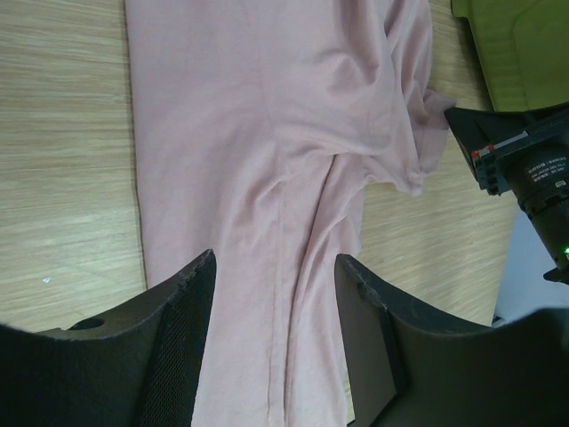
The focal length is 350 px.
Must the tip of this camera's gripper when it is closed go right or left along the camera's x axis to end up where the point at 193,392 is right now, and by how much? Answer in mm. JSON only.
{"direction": "left", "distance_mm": 25}

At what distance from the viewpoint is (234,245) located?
306 mm

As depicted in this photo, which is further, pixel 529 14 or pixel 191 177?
pixel 529 14

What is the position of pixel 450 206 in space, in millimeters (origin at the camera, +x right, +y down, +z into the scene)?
(242, -13, 510)

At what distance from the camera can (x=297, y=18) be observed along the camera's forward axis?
28.6 centimetres

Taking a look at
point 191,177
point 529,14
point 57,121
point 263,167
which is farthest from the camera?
point 529,14

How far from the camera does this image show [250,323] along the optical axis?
1.109ft

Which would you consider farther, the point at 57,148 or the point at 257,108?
the point at 257,108

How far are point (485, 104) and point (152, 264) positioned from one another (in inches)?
19.51

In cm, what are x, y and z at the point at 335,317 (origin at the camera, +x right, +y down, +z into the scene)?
(5.9, 11.9, 40.7)

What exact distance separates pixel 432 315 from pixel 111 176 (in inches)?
8.99

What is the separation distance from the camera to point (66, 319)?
0.24 m

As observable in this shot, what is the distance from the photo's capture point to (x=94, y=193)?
237 millimetres

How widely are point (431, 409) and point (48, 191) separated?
0.24 m

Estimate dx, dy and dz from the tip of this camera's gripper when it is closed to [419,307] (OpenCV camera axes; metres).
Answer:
(0.037, 0.005, -0.063)

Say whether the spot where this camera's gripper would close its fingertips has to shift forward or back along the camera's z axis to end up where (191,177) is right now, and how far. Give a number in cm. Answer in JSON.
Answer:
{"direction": "forward", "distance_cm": 12.0}

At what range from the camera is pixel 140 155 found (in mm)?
245

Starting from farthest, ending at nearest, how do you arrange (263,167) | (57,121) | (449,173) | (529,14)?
(449,173)
(529,14)
(263,167)
(57,121)

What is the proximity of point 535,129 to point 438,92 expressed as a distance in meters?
0.13

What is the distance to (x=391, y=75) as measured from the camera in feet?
1.07

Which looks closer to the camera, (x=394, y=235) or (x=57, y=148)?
(x=57, y=148)

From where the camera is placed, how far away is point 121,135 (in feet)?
0.78

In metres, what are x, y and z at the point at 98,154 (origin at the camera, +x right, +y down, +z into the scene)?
(-0.125, -0.041, 0.232)

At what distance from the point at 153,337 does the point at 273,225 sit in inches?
9.89

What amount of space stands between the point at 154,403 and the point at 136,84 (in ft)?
0.70

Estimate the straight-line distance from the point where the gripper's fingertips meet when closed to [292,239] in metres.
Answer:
0.20

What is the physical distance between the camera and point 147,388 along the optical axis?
69 mm
